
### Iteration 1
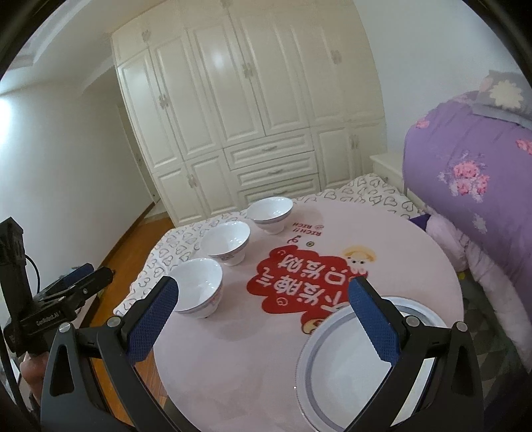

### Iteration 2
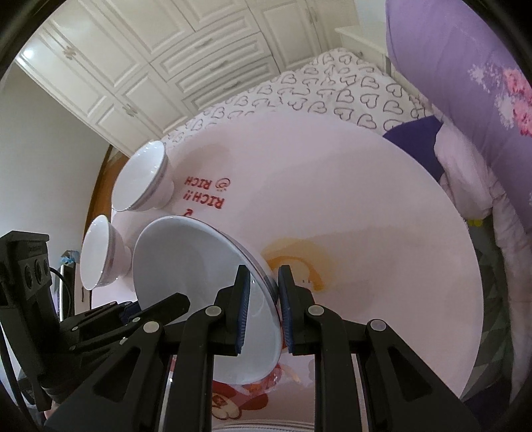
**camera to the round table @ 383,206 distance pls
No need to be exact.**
Around 6 inches

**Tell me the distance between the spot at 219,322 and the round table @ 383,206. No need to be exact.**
Around 6 inches

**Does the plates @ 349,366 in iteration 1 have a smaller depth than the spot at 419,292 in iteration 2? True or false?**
False

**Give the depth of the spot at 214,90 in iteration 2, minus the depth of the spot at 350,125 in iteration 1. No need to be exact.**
-10 inches

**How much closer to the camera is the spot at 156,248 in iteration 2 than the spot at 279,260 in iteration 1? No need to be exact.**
11 inches

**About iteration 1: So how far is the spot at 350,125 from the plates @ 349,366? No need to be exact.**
Around 72 inches

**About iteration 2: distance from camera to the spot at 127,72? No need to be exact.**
Around 37 inches

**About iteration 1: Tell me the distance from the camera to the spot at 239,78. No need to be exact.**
Around 55 inches

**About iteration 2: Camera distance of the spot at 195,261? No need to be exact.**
Around 6 inches

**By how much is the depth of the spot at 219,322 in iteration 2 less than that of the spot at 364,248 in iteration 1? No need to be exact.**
12 inches

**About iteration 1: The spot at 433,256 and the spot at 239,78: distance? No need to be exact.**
Around 68 inches

